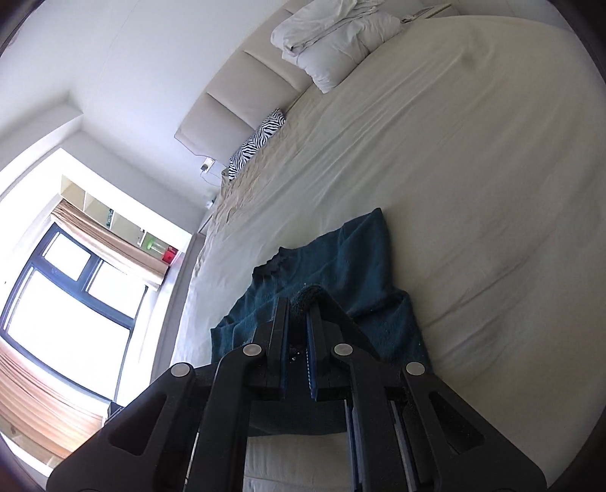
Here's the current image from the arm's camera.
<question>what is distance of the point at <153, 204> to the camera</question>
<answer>~80.2 inches</answer>
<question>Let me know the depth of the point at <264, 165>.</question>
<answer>~46.2 inches</answer>
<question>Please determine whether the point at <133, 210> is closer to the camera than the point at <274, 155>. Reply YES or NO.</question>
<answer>NO</answer>
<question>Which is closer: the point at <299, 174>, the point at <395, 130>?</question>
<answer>the point at <395, 130></answer>
